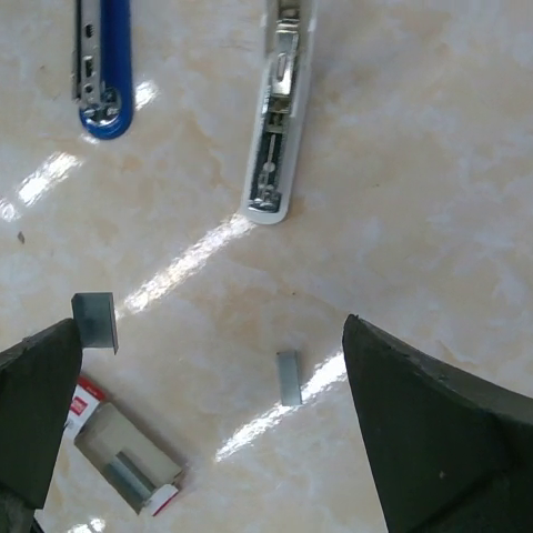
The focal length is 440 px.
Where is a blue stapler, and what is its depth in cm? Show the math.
Location: (102, 74)
Endpoints: (73, 69), (131, 69)
Size in pixels = 131 - 73 = 58 px
Real size ~ 3.9 cm
Distance from the camera = focal length * real size / size in pixels = 440 * 3.9 / 58 = 29.6 cm
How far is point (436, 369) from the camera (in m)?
0.10
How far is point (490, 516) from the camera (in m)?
0.07
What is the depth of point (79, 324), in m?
0.14
